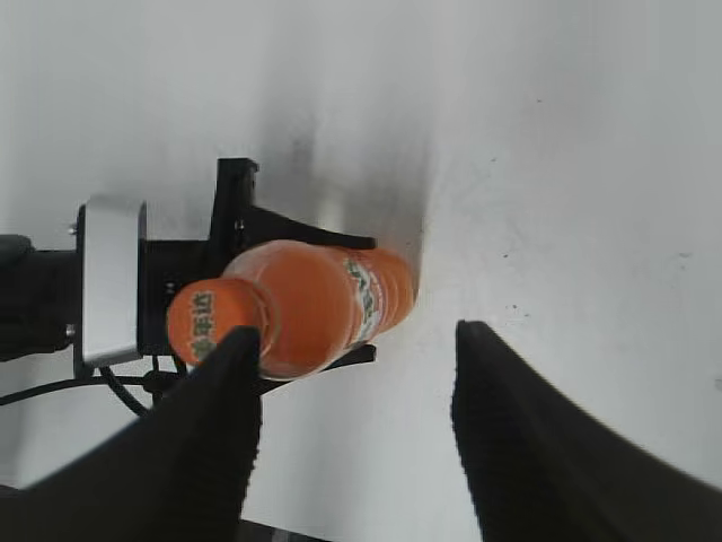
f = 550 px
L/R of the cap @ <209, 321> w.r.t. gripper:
left
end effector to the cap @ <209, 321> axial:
2.1 inches
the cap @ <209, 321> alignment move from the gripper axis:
1.8 inches left, 0.8 inches down
